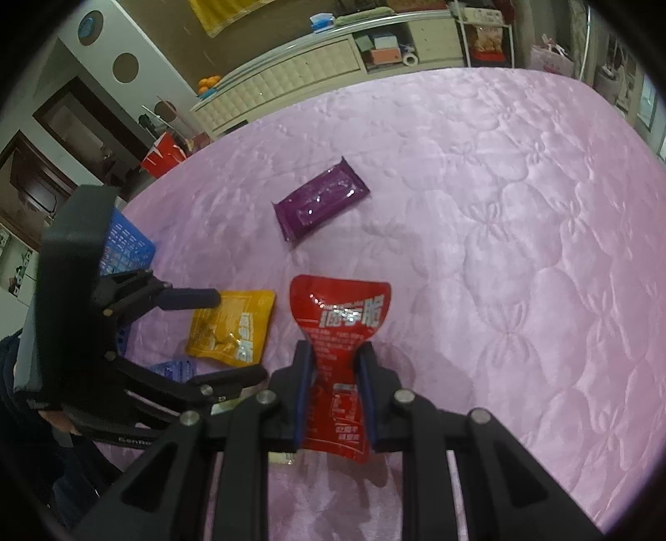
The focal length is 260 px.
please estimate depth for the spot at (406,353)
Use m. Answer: 0.135
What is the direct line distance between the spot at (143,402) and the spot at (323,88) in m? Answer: 1.620
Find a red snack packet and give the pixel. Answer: (339,321)
